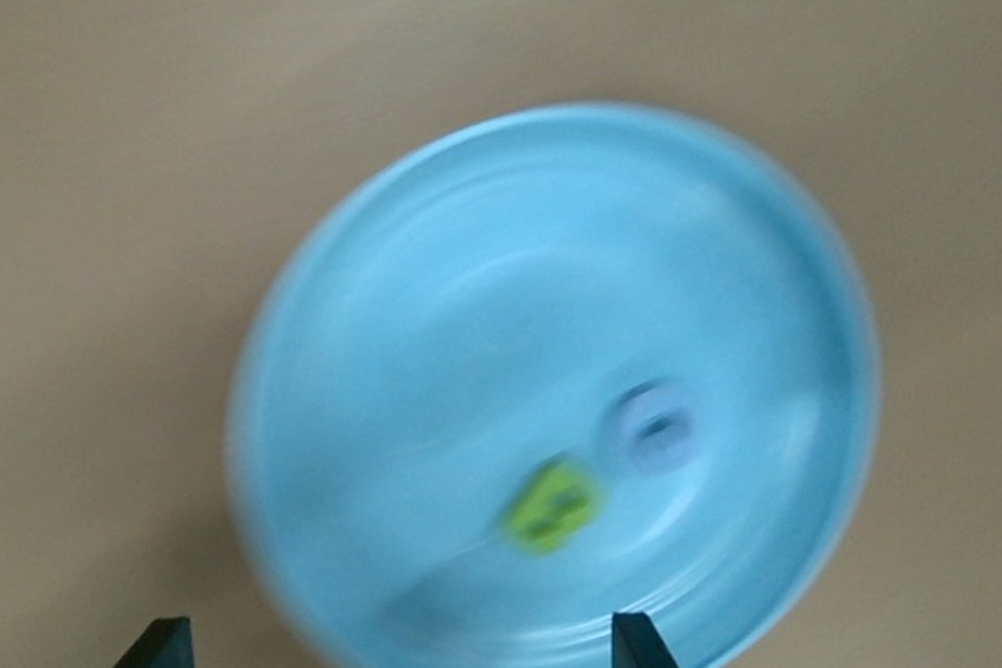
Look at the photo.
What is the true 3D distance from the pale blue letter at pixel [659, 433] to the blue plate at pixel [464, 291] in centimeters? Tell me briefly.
About 8.3 cm.

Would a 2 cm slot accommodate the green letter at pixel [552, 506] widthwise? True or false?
False

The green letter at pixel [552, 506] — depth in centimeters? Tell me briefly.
Maybe 23.7 cm.

